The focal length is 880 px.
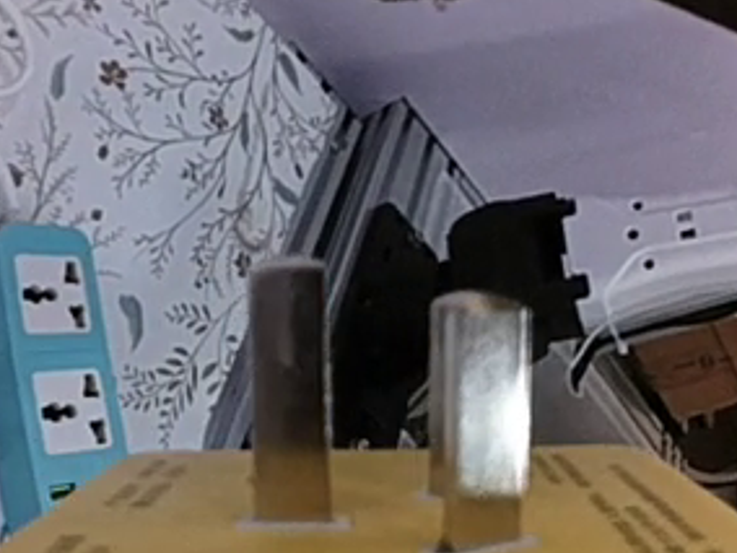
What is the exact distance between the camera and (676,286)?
1.468ft

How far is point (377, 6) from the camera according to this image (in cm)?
63.8

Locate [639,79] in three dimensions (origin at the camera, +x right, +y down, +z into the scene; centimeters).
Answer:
(20.8, -15.4, 65.0)

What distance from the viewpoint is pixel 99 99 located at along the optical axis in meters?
0.448

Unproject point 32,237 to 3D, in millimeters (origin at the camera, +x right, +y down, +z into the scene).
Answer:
(-141, -18, 353)

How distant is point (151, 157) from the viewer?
1.528 feet

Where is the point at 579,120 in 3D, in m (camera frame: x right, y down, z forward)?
(0.169, -0.127, 0.693)

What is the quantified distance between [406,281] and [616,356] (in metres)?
0.424

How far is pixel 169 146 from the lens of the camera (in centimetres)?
47.8

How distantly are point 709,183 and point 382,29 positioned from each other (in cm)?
30.4

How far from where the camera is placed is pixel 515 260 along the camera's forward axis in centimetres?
46.9

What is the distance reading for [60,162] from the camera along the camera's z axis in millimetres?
415

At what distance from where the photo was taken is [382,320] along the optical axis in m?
0.541

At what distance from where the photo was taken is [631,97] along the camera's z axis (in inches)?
26.14

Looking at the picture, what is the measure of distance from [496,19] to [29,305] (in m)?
0.423

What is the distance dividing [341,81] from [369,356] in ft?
0.852
